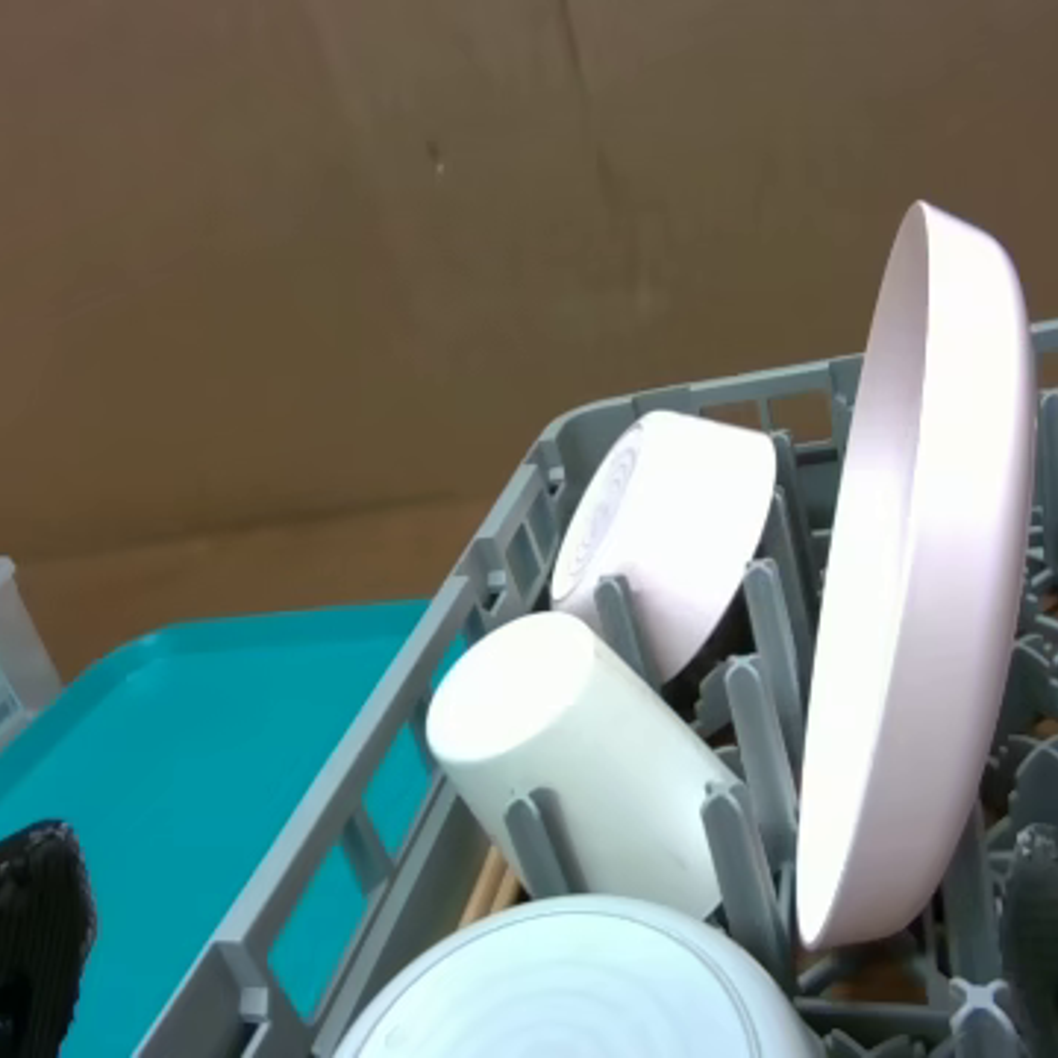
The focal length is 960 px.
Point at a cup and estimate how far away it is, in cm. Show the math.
Pixel: (545, 721)
Edges: (462, 656), (712, 906)
Apparent span = √((712 - 462)² + (906 - 656)²) = 354 px
True span ≈ 10.2 cm
Distance from the camera = focal length × true span / apparent span = 960 × 10.2 / 354 = 27.7 cm
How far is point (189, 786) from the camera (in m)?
0.464
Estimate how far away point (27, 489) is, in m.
0.871
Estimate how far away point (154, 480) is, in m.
0.806
